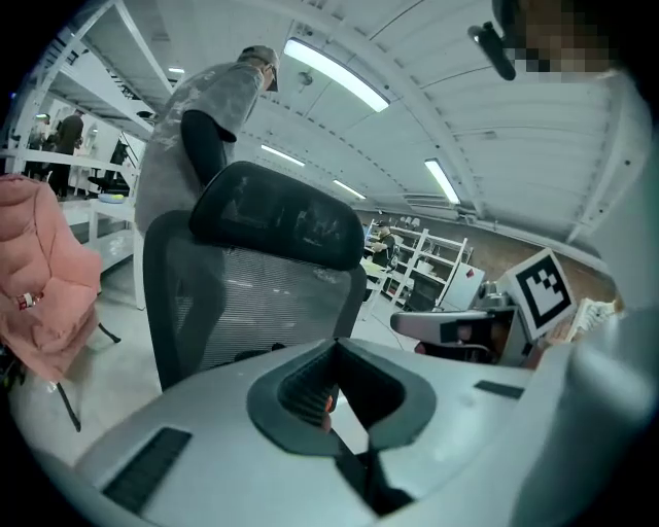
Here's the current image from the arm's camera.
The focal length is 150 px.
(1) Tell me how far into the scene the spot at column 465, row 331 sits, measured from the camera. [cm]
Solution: 11.3 centimeters.
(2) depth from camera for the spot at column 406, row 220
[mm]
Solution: 3990 millimeters.
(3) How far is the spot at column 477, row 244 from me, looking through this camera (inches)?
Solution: 110.7 inches.
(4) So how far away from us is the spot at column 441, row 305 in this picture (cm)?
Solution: 275.6 centimeters.
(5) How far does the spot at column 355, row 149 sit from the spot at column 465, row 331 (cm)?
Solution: 379.4 centimeters.
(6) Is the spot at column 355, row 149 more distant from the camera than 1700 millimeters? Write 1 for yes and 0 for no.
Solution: 1
